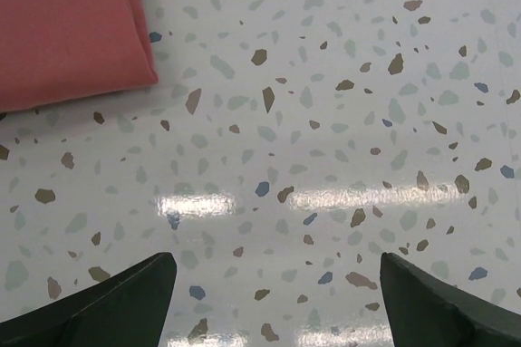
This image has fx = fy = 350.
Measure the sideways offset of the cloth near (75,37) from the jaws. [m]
0.163 m to the left, more or less.
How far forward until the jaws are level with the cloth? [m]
Around 0.198 m to go.
